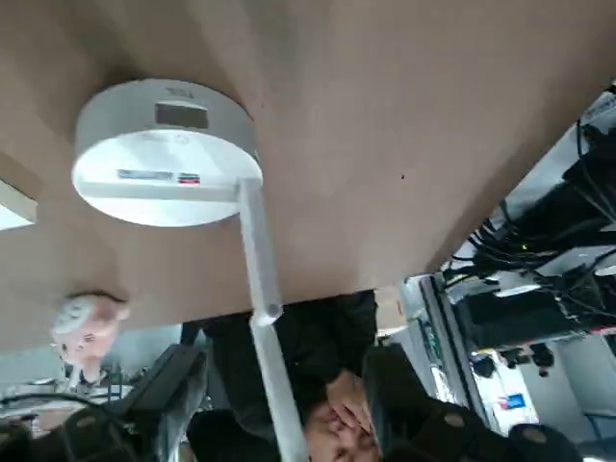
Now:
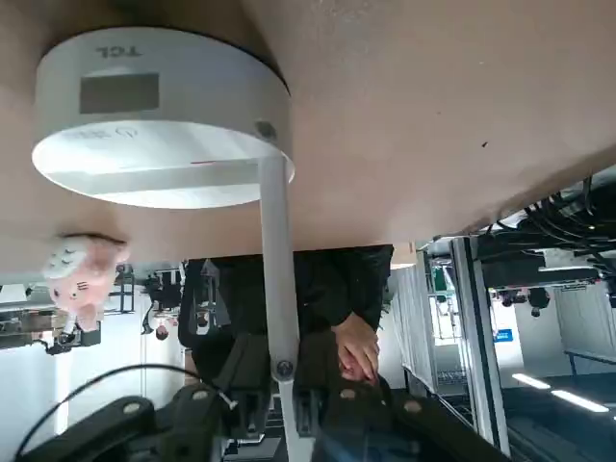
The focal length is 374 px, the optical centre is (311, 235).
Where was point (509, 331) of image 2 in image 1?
[520, 396]
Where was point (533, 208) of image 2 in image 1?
[475, 238]
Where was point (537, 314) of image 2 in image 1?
[545, 374]
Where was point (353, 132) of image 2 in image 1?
[301, 173]
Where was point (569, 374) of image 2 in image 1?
[593, 439]
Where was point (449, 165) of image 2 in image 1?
[384, 197]
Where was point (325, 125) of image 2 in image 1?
[280, 168]
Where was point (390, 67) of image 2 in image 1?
[312, 122]
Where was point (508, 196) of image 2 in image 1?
[447, 226]
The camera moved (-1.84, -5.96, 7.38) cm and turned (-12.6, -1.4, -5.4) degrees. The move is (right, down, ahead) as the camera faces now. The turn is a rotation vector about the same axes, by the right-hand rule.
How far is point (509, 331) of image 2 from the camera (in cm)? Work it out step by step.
Match in image 1: (520, 396)
Lens distortion: small
Without the rotation = (520, 396) rotated by (12.6, 1.4, 5.4) degrees = (505, 325)
Shift in y = 325 - 331 = -6 px, too small to triangulate
Depth by eye ~ 613.1 cm
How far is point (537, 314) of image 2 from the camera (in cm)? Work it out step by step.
Match in image 1: (545, 374)
Lens distortion: small
Without the rotation = (545, 374) rotated by (12.6, 1.4, 5.4) degrees = (533, 308)
Shift in y = 308 - 314 = -6 px, too small to triangulate
Depth by eye ~ 606.9 cm
